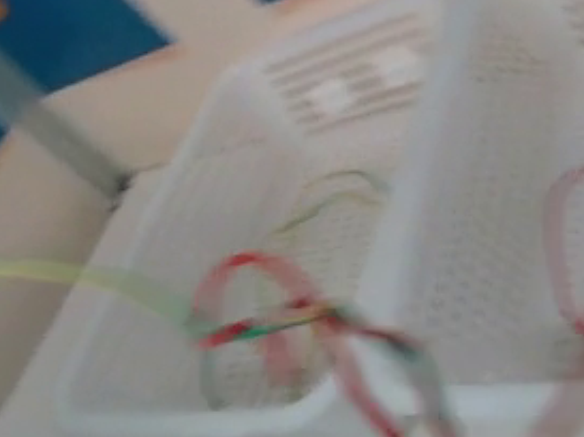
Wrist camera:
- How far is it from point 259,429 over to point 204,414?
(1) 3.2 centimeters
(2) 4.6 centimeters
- 2
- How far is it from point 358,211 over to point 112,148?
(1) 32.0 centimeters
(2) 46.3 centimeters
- 2
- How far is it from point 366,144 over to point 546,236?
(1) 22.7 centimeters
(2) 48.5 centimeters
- 1
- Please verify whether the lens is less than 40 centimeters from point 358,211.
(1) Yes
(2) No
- 2
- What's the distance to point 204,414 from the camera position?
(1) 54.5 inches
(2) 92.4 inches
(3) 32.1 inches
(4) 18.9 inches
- 4
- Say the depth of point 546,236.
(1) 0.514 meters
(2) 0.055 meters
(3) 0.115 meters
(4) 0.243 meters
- 1
